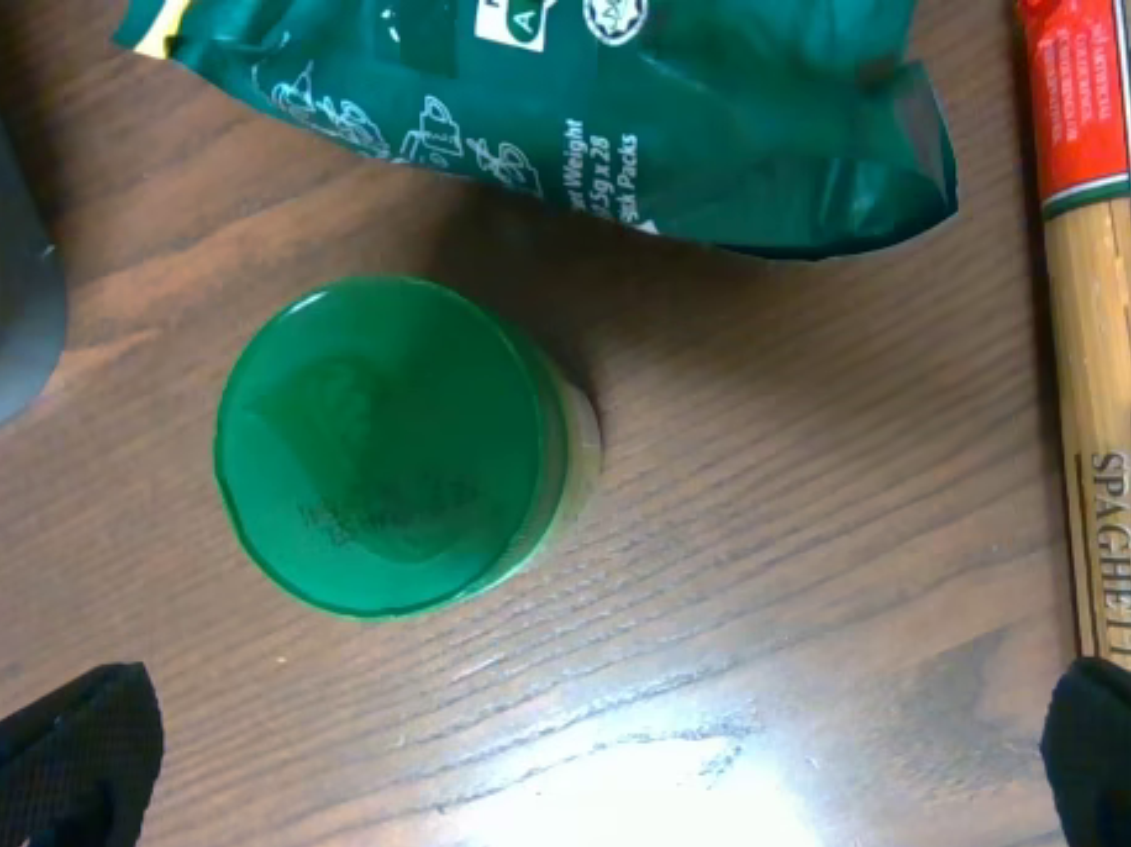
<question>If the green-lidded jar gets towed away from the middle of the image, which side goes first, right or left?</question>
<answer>Left.</answer>
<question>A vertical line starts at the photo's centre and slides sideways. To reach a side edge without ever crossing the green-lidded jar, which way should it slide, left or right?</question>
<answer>Right.</answer>
